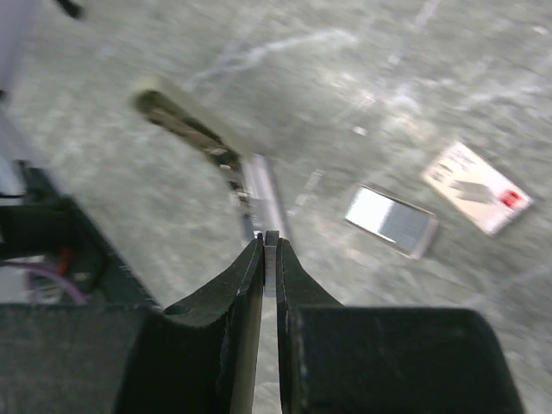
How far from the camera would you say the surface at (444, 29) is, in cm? I'd estimate 22.8 centimetres.
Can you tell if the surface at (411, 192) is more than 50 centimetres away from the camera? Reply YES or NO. NO.
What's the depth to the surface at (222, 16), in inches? Somewhere near 12.6 inches.
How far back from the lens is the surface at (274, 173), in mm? Depth: 290 millimetres.
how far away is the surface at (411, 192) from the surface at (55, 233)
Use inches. Close to 15.7 inches.
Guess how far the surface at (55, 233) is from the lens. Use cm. 40.1 centimetres or so.
